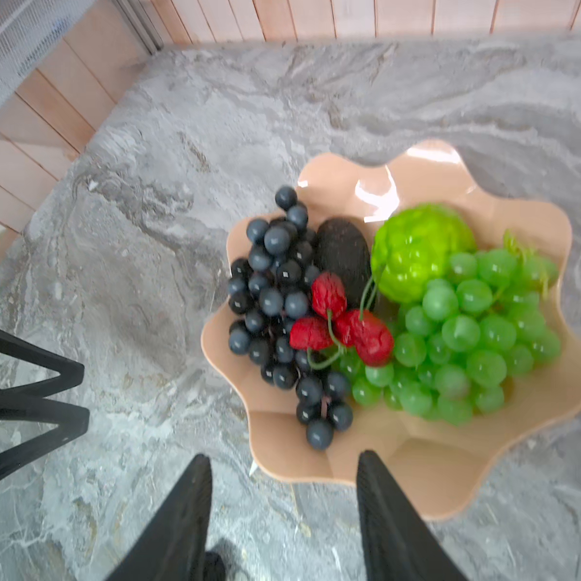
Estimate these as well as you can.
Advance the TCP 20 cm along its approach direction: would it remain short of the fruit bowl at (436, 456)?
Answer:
nope
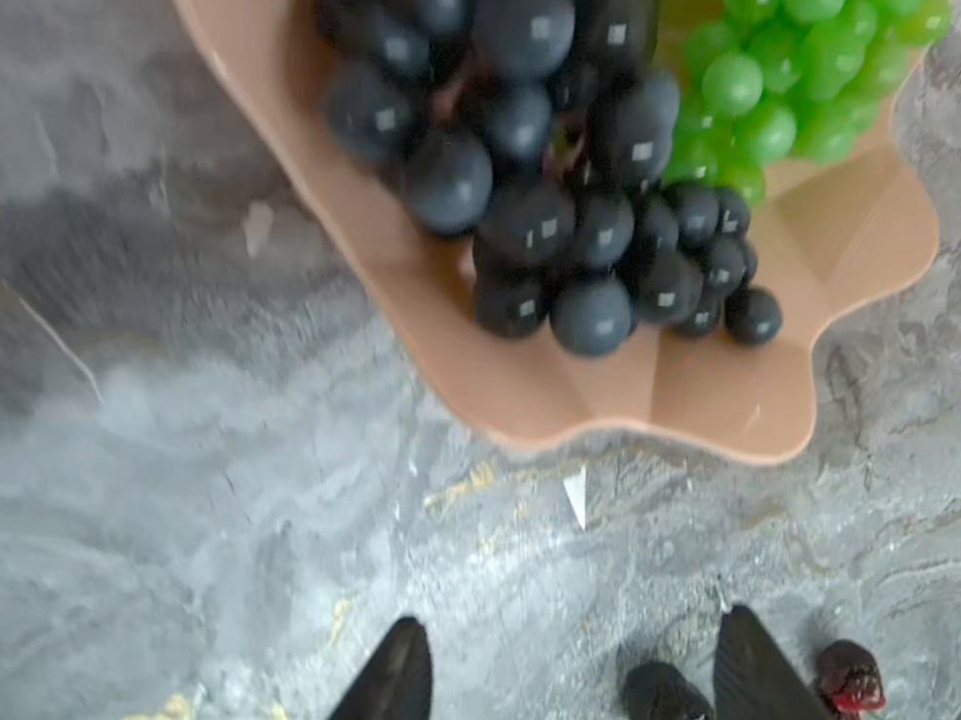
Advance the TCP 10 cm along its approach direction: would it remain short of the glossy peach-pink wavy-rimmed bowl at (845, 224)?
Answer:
yep
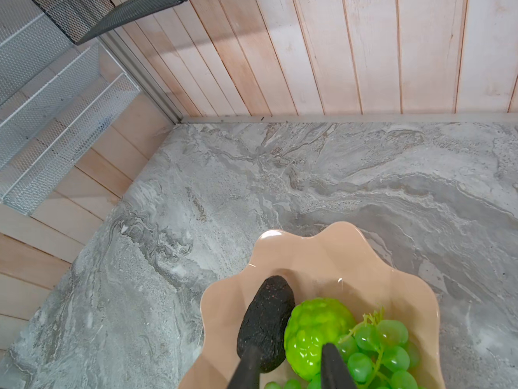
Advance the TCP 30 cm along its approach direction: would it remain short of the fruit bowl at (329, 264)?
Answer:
nope
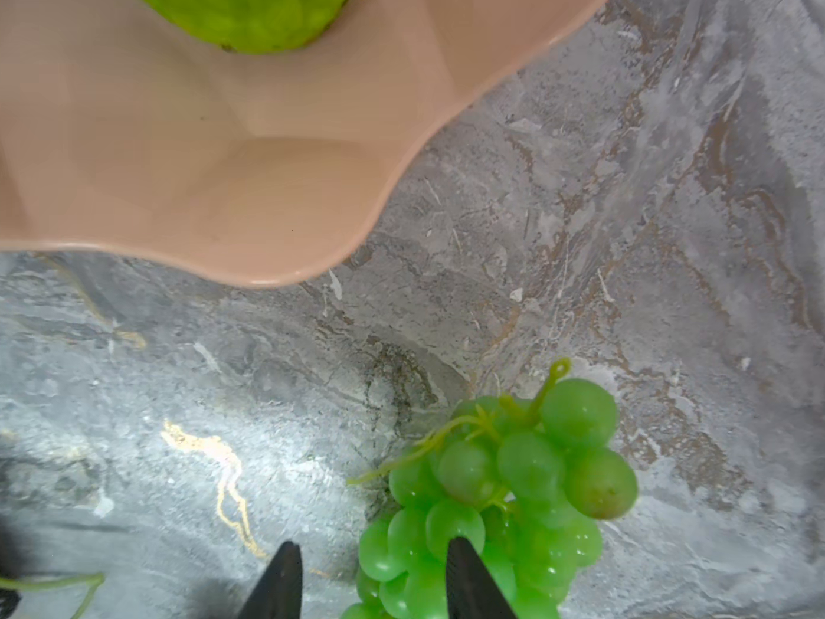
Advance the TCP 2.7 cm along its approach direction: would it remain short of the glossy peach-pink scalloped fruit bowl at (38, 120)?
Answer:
yep
